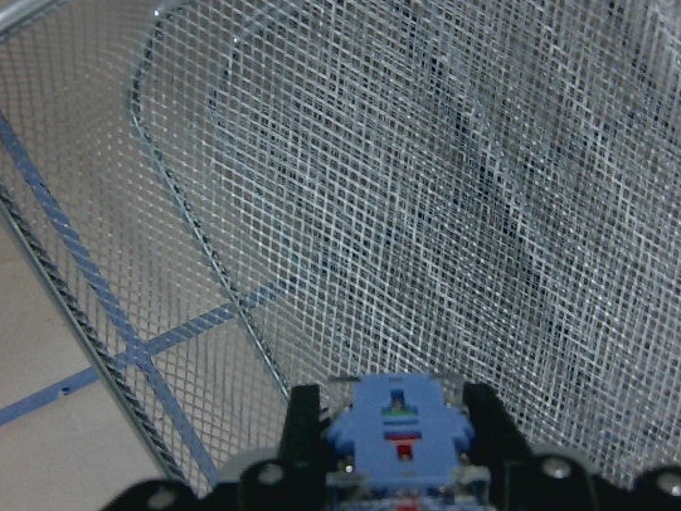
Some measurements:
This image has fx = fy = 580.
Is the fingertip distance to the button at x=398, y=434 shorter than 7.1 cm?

yes

